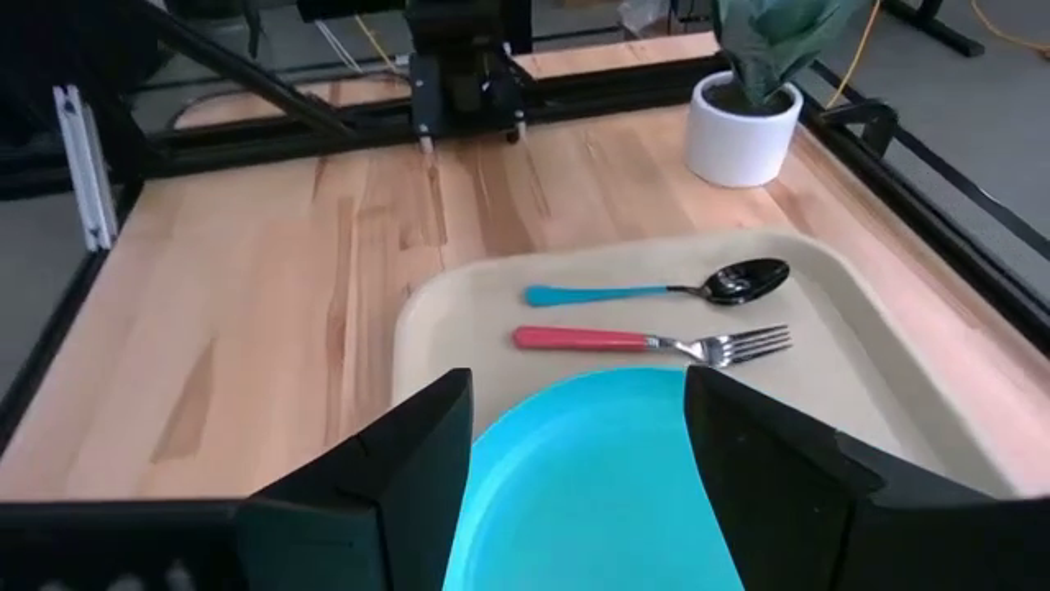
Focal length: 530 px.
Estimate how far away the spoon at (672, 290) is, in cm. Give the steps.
Physical span ≈ 19.7 cm
Opposite edges: (533, 306), (786, 277)
Apparent span = √((786 - 533)² + (306 - 277)²) = 255 px
Distance = focal length · physical span / apparent span = 530 · 19.7 / 255 = 40.9 cm
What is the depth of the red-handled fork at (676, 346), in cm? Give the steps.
Physical span ≈ 19.6 cm
Opposite edges: (517, 347), (790, 346)
Apparent span = √((790 - 517)² + (347 - 346)²) = 273 px
Distance = focal length · physical span / apparent span = 530 · 19.6 / 273 = 38.1 cm
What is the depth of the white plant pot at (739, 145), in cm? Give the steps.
Physical span ≈ 9.2 cm
Opposite edges: (690, 121), (790, 142)
Apparent span = √((790 - 690)² + (142 - 121)²) = 102 px
Distance = focal length · physical span / apparent span = 530 · 9.2 / 102 = 47.8 cm
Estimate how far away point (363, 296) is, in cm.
43.8
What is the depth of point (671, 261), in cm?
43.8
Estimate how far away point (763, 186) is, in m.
0.51
